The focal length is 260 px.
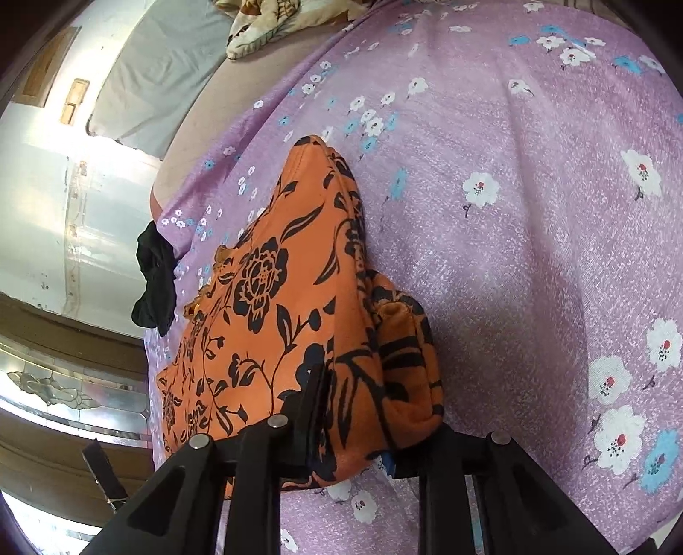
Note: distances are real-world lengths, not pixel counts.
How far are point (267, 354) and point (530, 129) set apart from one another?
219 millimetres

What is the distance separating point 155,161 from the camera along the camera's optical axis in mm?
633

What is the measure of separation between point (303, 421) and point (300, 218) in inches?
5.70

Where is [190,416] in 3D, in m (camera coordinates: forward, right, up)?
(0.268, -0.197, -0.147)

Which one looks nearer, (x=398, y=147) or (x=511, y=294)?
(x=511, y=294)

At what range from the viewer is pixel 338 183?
0.542ft

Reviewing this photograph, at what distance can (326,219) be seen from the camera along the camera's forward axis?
16.0 cm

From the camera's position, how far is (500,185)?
0.106m

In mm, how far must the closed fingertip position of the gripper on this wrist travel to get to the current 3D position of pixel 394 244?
76

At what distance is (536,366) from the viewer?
0.260ft

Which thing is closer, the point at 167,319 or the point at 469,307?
the point at 469,307

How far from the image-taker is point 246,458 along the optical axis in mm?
61

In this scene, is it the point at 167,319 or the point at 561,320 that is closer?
the point at 561,320

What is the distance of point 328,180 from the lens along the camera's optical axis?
173mm

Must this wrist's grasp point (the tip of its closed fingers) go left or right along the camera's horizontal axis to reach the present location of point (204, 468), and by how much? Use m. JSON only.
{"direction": "left", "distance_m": 0.042}

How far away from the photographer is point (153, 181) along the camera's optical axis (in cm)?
68.3

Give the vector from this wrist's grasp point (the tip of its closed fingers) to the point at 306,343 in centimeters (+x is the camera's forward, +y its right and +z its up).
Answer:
(1.8, -2.3, 1.2)

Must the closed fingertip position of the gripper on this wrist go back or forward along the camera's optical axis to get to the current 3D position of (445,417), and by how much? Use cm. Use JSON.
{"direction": "back", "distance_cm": 2.9}

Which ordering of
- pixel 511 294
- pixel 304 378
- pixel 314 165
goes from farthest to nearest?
pixel 314 165 > pixel 304 378 > pixel 511 294

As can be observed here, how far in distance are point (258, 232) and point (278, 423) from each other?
0.211 meters

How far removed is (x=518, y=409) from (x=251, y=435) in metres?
0.097

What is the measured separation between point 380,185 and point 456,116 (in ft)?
0.248

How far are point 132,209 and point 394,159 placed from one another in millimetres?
1056

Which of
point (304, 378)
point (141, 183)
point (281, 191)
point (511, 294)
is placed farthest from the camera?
point (141, 183)

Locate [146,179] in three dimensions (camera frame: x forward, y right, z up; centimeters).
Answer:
(66.8, -71.5, 43.3)

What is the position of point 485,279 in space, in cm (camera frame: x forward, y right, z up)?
(10.4, 6.2, 0.9)

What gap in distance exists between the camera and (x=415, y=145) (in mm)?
154
